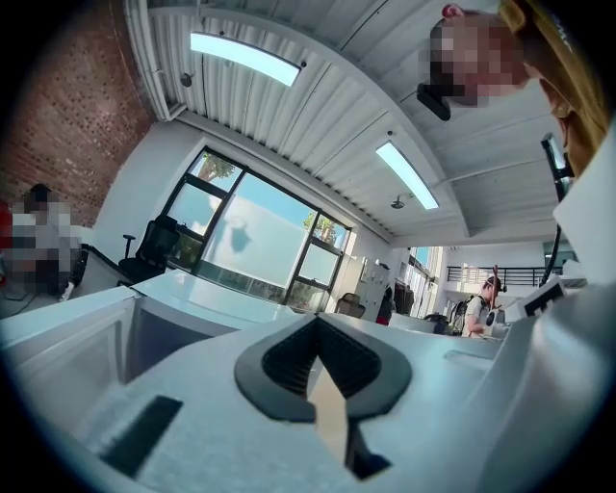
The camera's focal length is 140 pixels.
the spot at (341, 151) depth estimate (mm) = 1818
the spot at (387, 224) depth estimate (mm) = 3143
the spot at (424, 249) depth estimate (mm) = 4827
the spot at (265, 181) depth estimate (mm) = 2558
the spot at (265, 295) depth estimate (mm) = 2499
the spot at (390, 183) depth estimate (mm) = 2000
